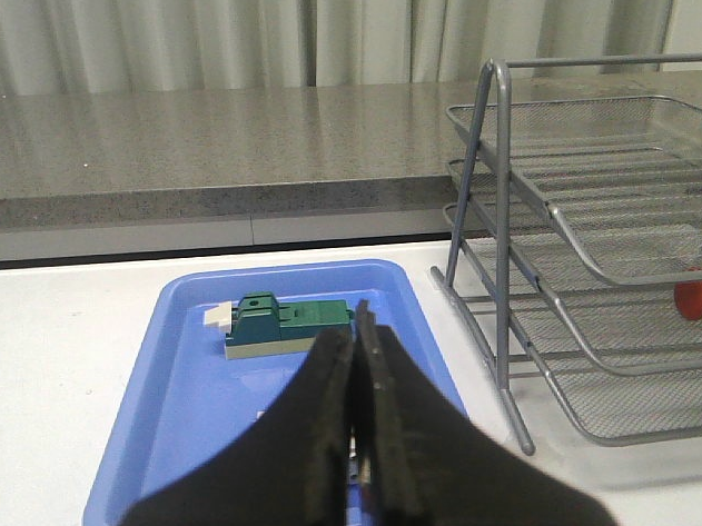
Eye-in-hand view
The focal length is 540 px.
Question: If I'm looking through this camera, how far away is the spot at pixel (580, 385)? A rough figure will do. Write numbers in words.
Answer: forty-seven centimetres

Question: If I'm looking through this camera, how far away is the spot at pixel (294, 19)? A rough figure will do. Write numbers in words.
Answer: one hundred four centimetres

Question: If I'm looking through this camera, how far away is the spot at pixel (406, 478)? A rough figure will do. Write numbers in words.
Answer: seven centimetres

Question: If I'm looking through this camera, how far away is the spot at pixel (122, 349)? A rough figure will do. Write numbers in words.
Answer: fifty-four centimetres

